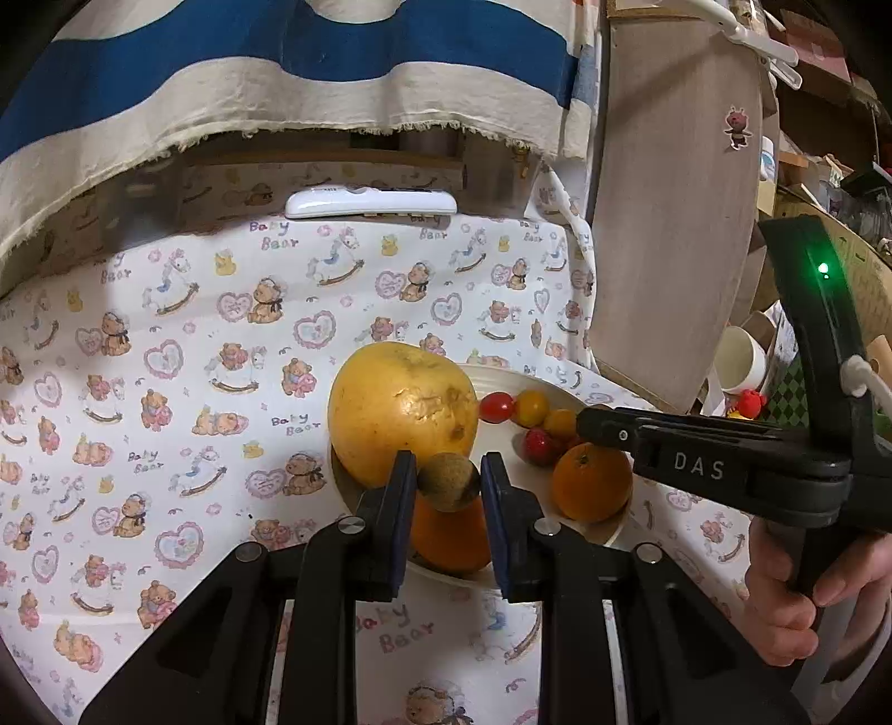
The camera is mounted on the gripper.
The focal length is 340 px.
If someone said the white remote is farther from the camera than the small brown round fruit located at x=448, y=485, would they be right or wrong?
right
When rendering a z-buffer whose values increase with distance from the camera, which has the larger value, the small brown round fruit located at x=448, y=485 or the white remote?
the white remote
